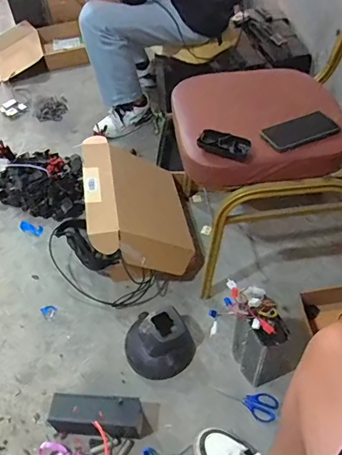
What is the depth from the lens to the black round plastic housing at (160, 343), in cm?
107.9
